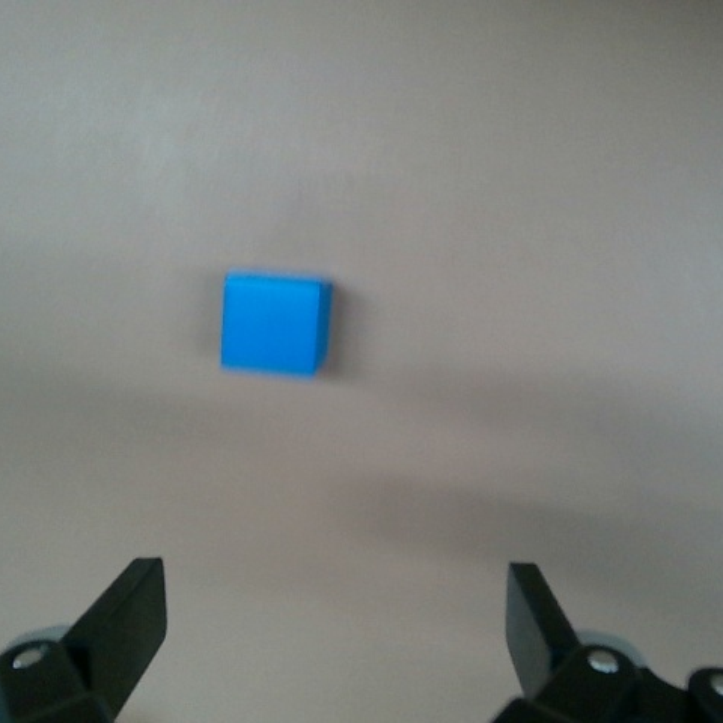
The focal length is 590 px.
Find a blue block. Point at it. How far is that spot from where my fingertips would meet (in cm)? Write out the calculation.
Where the fingertips would meet: at (342, 576), depth ≈ 16.4 cm
Blue block: at (274, 312), depth ≈ 29.3 cm
Forward = object depth − fingertip depth = 29.3 − 16.4 = 12.9 cm
Right of the fingertips ≈ -4.2 cm
Down from the fingertips ≈ -8.5 cm
Straight-line distance = √(forward² + right² + down²) = √(12.9² + (-4.2)² + (-8.5)²) = 16.0 cm
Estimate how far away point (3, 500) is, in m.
0.375
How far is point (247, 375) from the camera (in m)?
0.354
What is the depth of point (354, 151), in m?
0.328
